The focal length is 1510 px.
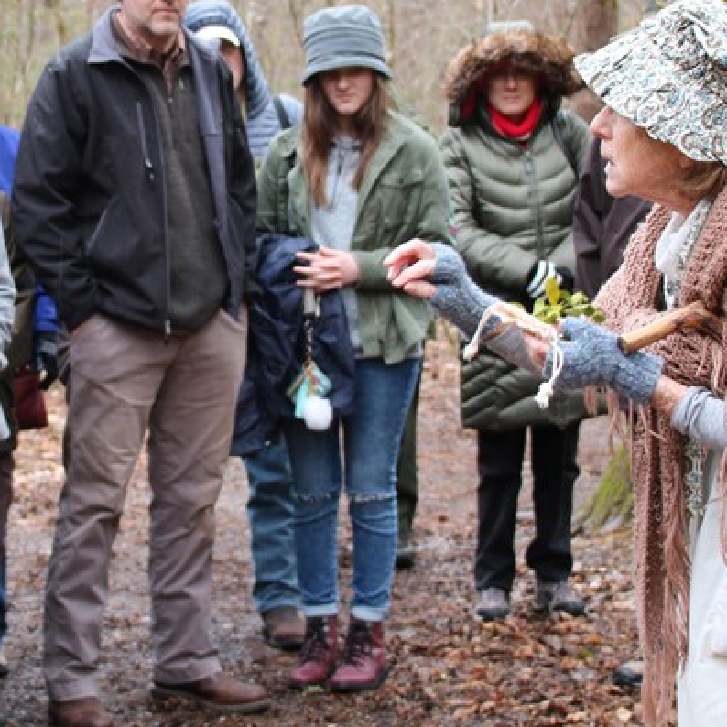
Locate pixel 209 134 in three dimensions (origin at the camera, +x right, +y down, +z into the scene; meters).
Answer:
(-0.52, -0.77, 5.06)

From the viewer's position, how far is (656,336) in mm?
2790

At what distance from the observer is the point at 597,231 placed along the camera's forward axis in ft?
18.1

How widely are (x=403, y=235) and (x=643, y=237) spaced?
242 cm

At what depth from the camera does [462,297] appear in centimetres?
295

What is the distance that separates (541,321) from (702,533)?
19.6 inches

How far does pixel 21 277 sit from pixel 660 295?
2.87 metres

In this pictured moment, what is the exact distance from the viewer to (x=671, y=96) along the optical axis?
2699 mm

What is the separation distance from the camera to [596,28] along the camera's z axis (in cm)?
1125

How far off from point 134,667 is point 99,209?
75.0 inches

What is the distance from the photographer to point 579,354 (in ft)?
8.98

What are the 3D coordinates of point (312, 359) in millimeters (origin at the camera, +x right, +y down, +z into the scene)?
(-184, -13, 5399)

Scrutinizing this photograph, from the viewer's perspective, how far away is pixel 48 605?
5.09 meters

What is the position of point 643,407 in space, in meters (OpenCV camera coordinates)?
(0.52, 0.08, 2.86)

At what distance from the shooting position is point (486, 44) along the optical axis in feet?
19.1

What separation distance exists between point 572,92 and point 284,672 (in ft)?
8.34

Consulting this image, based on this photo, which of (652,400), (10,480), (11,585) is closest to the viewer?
(652,400)

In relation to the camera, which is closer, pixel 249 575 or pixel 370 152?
pixel 370 152

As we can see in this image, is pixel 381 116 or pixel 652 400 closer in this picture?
pixel 652 400

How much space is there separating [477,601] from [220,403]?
5.60 feet

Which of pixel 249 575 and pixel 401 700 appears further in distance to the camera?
pixel 249 575

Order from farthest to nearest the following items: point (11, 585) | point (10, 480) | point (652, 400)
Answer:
point (11, 585) → point (10, 480) → point (652, 400)

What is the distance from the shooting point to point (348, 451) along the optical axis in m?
5.56
